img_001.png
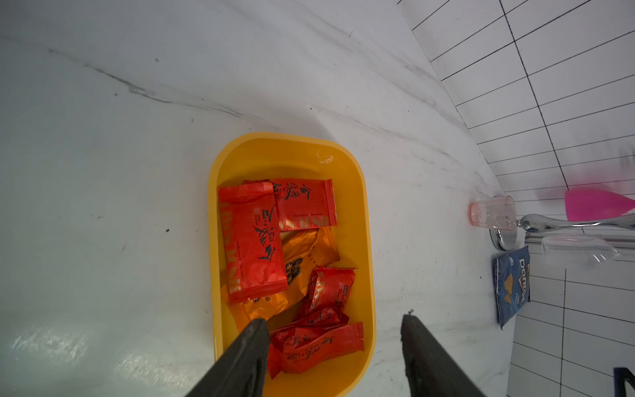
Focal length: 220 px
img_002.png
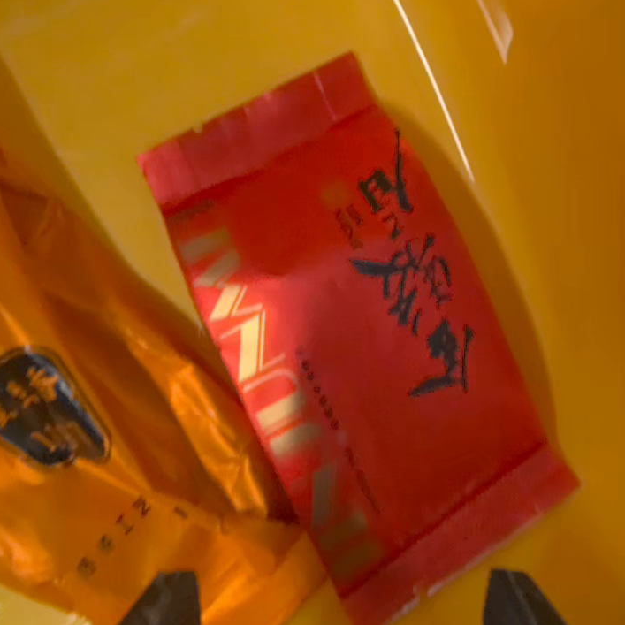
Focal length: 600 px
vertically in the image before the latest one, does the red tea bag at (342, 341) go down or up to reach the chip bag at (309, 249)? up
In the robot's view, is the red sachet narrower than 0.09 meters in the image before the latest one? yes
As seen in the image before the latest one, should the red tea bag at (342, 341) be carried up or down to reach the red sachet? up
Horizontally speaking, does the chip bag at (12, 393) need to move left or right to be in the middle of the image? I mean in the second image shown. right
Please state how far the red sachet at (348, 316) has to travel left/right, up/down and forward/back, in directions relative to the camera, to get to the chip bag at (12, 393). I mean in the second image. 0.063 meters to the left, 0.013 meters down, 0.008 meters back
